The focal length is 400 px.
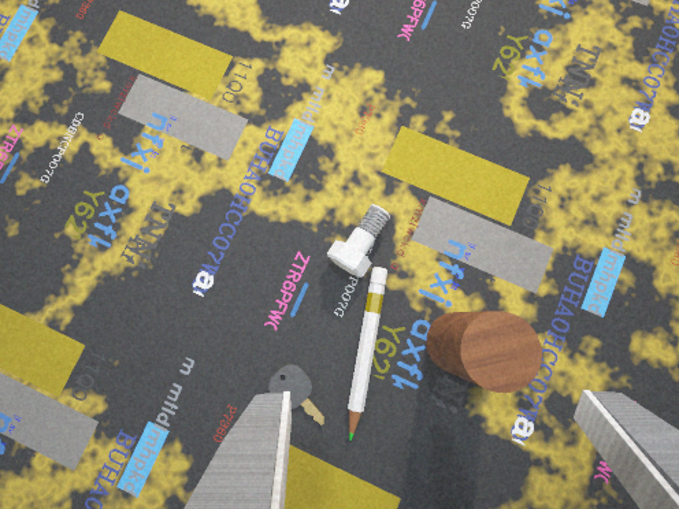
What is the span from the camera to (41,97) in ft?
0.955

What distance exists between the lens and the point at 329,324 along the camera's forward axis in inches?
10.80

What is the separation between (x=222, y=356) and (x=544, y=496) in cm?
23.0

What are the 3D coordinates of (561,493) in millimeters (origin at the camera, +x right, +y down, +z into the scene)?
(143, 155, 264)

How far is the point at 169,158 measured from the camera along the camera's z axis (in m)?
0.288

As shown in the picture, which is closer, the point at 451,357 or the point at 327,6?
the point at 451,357

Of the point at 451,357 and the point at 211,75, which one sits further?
the point at 211,75

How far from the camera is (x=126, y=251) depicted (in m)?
0.276

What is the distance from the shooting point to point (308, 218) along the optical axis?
28.5cm

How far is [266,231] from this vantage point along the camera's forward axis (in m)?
0.282

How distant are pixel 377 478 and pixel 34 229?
0.297 metres

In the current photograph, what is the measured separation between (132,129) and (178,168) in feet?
0.158

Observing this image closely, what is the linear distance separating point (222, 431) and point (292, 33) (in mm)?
295

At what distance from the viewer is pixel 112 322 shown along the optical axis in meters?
0.268

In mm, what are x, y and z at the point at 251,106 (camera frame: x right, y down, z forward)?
(-67, -111, 297)

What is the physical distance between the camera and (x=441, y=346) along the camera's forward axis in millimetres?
240

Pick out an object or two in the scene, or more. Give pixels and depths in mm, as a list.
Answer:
- pencil (366, 348): 263 mm
- key (297, 389): 263 mm
- bolt (359, 242): 263 mm
- cylinder (486, 349): 208 mm
